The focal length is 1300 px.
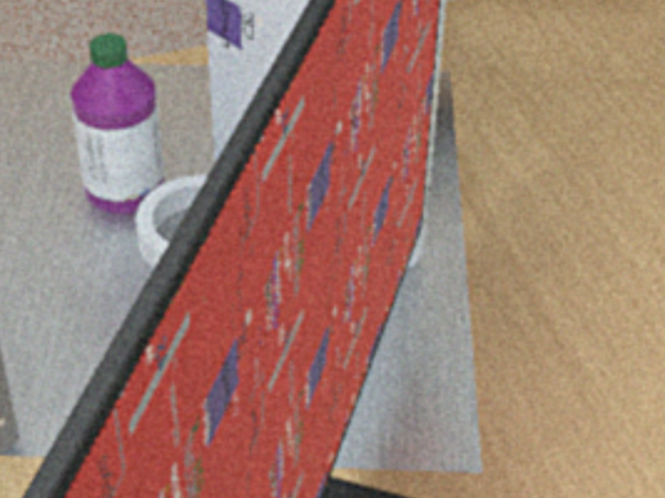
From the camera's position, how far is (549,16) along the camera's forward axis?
1.321 meters

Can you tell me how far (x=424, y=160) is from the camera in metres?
0.911

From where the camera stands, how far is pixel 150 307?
416mm

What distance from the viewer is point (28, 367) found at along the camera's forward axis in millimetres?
976

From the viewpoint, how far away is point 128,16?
2778 mm

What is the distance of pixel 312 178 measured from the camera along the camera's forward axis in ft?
1.928

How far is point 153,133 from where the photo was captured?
1063 millimetres

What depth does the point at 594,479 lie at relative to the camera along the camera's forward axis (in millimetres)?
914

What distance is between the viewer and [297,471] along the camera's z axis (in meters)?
0.704
